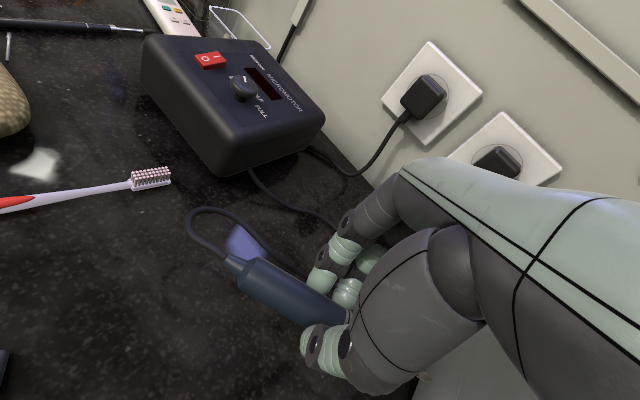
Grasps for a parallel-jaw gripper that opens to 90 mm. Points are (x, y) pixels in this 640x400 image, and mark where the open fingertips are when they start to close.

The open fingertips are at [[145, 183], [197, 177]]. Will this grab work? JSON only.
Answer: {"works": false, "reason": "finger_hits_object"}

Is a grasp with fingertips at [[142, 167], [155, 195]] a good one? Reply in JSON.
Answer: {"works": true}

